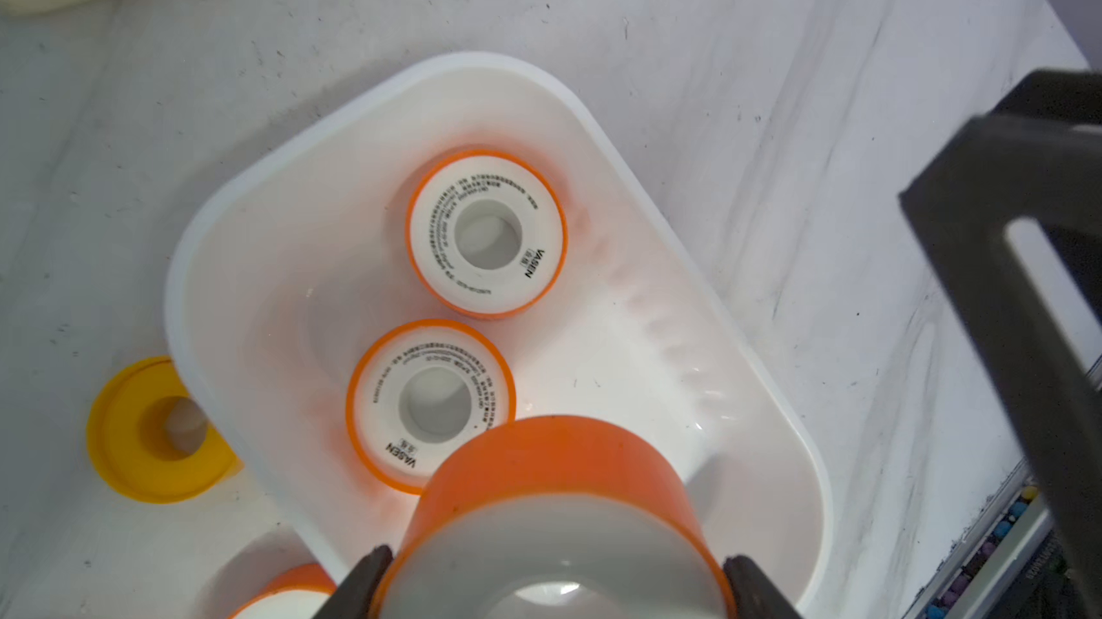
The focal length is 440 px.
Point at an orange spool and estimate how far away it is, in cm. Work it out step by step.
Location: (555, 514)
Edge pixels: (386, 572), (722, 572)
Size in the image = 722 - 386 = 336 px
Actual size ≈ 6.0 cm
Distance = focal length × actual size / size in the image = 440 × 6.0 / 336 = 7.9 cm
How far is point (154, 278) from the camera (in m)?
0.197
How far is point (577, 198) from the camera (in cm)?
20.7
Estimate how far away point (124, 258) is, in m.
0.195
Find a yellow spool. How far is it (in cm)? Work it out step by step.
Location: (150, 472)
Edge pixels: (110, 381), (188, 497)
Size in the image = √((188 - 110)² + (497 - 381)²) = 140 px
Actual size ≈ 5.4 cm
Distance = focal length × actual size / size in the image = 440 × 5.4 / 140 = 17.0 cm
